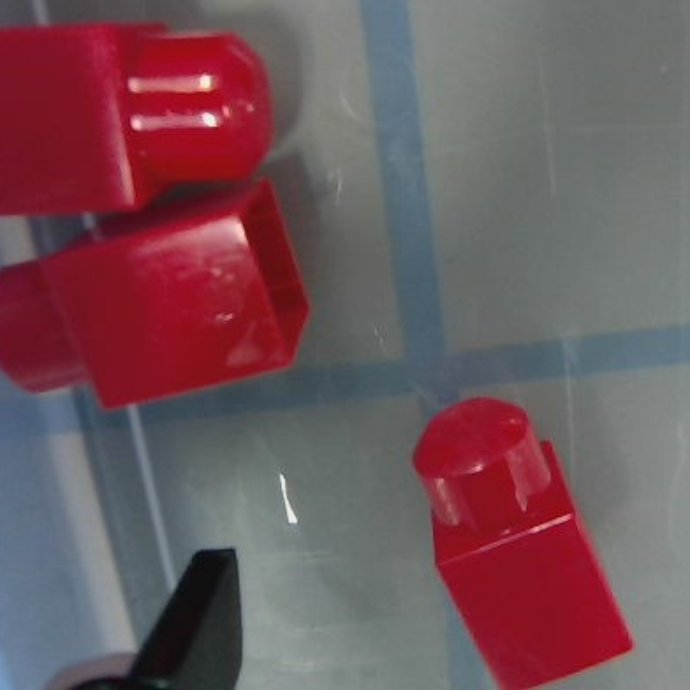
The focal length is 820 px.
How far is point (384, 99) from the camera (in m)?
0.175
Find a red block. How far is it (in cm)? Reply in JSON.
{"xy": [514, 558], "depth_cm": 16.5}
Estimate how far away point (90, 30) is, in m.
0.133
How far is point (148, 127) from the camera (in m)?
0.140
